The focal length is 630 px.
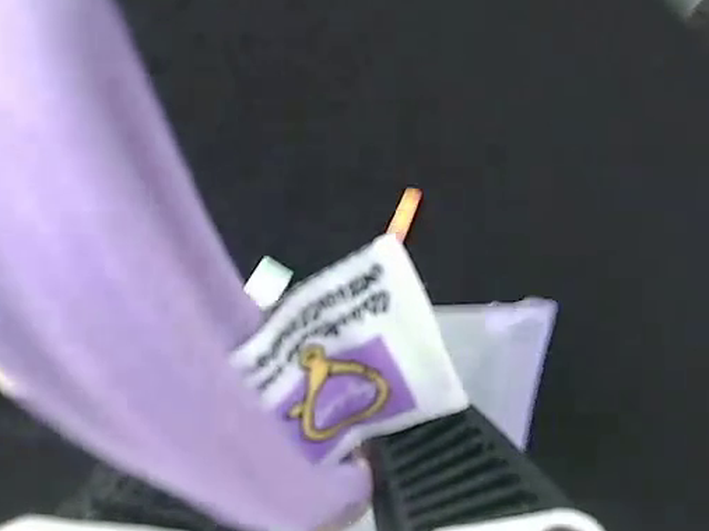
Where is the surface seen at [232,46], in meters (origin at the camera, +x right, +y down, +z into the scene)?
(-0.062, -0.112, 0.324)

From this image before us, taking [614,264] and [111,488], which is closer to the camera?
[111,488]

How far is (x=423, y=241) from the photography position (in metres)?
0.334

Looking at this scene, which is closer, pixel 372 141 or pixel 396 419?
pixel 396 419

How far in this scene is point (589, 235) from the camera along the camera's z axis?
352 millimetres

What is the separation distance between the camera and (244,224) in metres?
0.319

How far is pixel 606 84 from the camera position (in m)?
0.362

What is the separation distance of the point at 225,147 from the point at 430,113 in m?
0.110

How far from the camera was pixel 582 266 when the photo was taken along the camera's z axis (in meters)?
0.350

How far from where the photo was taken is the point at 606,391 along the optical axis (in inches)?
13.65

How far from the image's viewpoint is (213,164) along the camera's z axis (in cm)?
31.8

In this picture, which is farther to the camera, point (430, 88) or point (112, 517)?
point (430, 88)

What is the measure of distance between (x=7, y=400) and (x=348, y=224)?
178 mm

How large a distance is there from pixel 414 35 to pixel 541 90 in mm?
78

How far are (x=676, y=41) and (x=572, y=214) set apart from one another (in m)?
0.128

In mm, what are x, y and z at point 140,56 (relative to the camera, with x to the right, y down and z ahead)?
(-106, -104, 315)

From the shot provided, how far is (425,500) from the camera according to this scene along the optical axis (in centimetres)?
8.7

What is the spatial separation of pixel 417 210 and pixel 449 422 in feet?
0.790

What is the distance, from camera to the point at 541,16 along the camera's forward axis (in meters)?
0.358

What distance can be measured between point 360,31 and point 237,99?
3.01 inches

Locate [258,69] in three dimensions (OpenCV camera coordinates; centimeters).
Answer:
(-5.0, -10.1, 32.5)
